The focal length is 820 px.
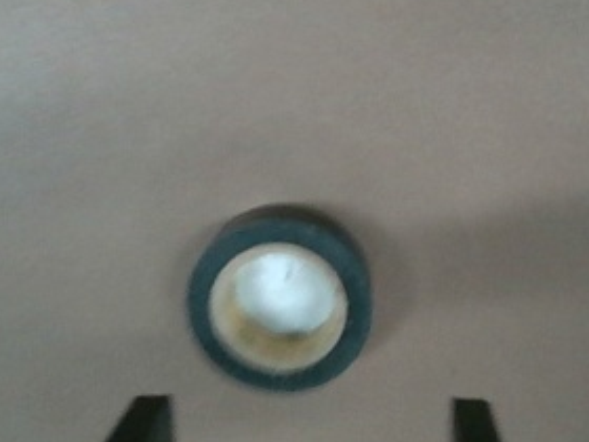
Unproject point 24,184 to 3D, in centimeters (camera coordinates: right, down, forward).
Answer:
(-8.0, -1.1, 25.1)

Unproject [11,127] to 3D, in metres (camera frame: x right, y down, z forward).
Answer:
(-0.083, -0.028, 0.247)

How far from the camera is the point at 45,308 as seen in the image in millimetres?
260

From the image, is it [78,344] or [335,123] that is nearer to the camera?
[335,123]

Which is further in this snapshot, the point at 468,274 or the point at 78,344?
the point at 78,344

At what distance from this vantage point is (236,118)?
0.24 metres

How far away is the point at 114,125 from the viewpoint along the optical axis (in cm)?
24.3

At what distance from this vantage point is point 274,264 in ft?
0.77

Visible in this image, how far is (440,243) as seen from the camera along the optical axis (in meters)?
0.24

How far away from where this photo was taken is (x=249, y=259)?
0.23 m

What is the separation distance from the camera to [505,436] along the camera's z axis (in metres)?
0.25

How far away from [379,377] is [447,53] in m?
0.10

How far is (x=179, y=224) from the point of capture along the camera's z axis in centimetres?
24.8

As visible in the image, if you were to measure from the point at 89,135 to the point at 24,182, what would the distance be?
25 millimetres

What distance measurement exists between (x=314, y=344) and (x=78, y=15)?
4.58 inches

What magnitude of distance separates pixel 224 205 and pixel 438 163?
0.07 m

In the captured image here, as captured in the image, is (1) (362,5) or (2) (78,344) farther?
(2) (78,344)
